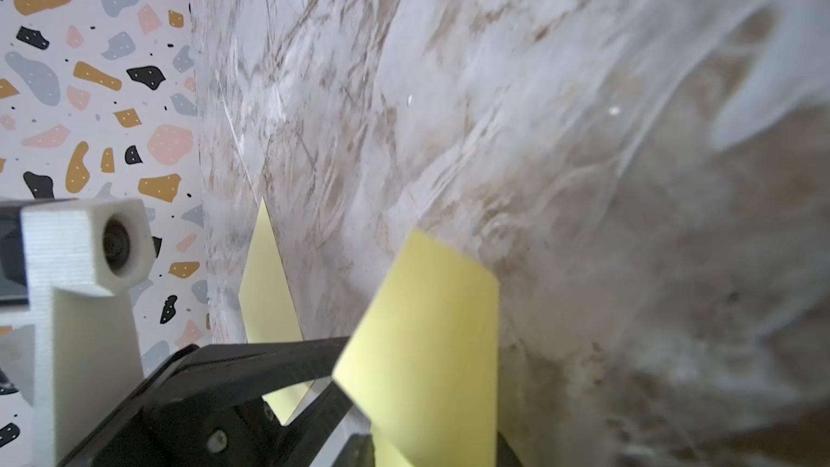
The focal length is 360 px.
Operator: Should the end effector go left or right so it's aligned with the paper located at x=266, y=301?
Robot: For the paper located at x=266, y=301, it's left.
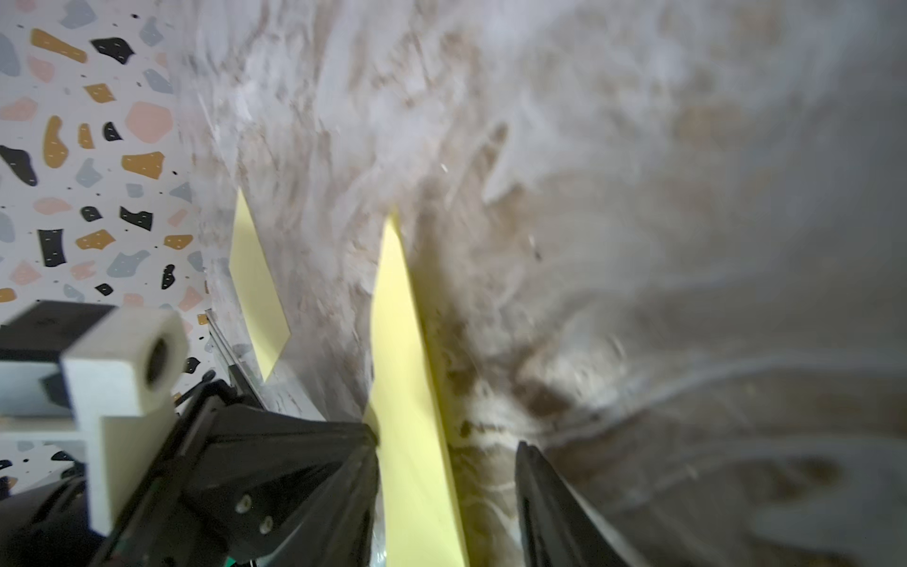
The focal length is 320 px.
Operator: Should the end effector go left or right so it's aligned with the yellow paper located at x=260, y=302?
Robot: For the yellow paper located at x=260, y=302, it's left.
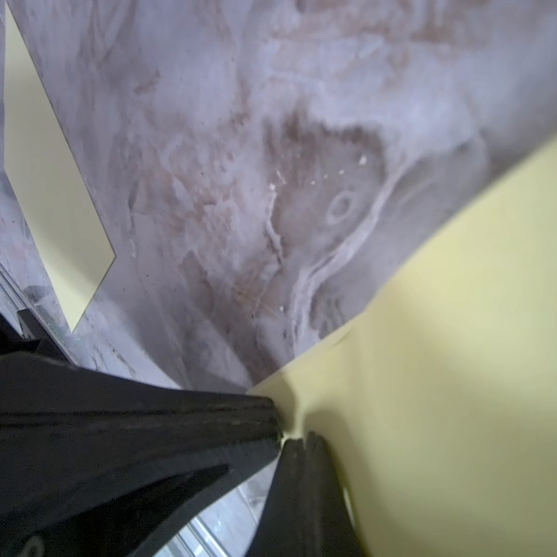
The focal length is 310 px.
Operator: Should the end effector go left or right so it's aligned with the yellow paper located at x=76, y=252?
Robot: For the yellow paper located at x=76, y=252, it's left.
